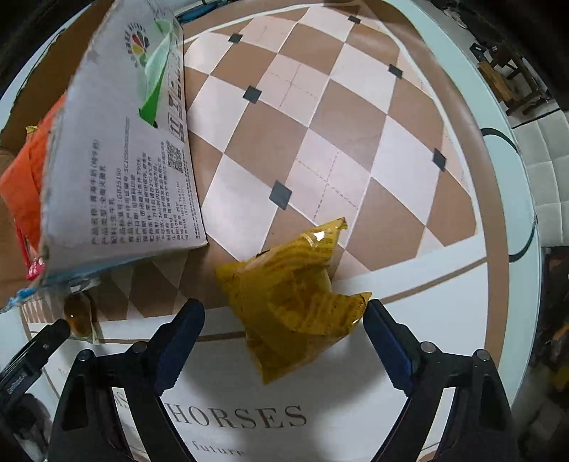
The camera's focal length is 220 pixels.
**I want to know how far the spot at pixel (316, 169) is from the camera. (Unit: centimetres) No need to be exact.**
approx. 13 centimetres

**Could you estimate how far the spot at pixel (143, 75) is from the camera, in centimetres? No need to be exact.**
approx. 7 centimetres

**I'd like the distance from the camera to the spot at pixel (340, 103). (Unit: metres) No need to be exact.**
approx. 0.13 metres

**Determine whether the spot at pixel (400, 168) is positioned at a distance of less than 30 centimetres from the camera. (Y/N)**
Y

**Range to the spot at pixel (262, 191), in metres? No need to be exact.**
approx. 0.14 metres

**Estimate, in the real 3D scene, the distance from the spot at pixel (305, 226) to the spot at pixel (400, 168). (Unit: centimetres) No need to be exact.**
approx. 8 centimetres

